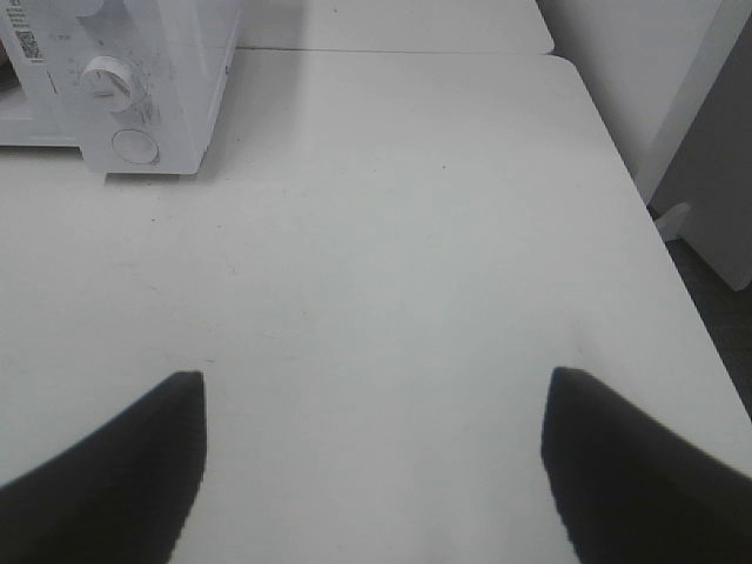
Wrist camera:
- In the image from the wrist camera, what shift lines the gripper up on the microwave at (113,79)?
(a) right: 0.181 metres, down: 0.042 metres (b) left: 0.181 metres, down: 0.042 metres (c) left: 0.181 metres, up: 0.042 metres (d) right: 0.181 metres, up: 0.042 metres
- (c)
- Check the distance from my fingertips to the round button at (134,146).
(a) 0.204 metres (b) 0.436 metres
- (b)
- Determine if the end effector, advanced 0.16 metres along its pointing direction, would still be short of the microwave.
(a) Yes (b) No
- (a)
